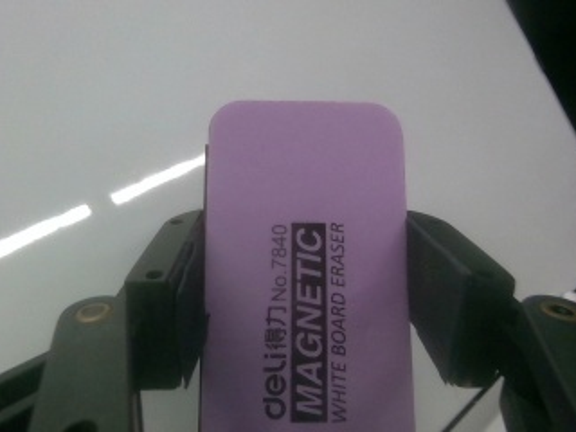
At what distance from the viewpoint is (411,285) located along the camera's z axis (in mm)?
95

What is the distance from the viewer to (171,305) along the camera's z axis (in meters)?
0.071

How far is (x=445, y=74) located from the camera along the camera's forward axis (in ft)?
0.814

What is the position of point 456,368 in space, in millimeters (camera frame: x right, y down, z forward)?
(33, 30, 78)

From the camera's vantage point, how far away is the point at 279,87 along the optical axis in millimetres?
190

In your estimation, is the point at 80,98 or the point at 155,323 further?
the point at 80,98

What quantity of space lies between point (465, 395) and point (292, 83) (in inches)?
6.85

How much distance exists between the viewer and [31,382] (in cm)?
6.3

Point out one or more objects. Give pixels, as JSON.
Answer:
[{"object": "board", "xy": [45, 116]}]

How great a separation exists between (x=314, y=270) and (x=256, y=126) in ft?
0.128

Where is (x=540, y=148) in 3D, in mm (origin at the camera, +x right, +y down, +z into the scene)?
(171, -46, 274)

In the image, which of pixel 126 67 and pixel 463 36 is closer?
pixel 126 67

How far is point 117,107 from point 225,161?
0.086 m

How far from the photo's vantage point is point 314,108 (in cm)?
10.2

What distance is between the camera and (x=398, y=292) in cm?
9.6

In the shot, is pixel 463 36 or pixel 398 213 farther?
pixel 463 36

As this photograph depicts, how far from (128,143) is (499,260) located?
205 millimetres

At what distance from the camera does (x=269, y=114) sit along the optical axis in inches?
3.96
